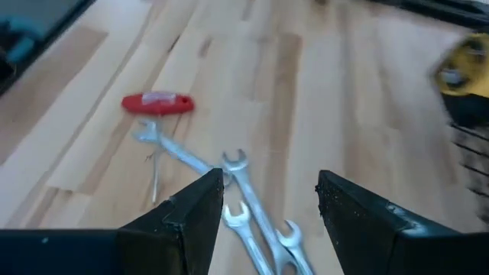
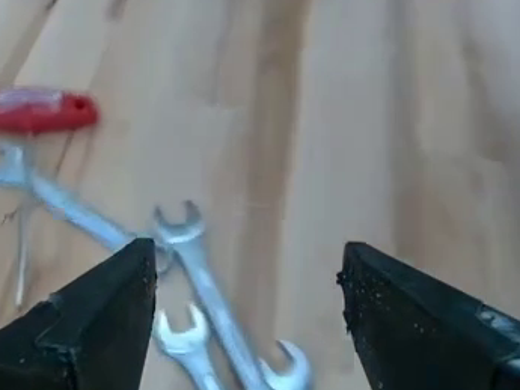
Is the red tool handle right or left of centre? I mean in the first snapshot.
left
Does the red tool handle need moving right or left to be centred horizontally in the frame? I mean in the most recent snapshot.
right
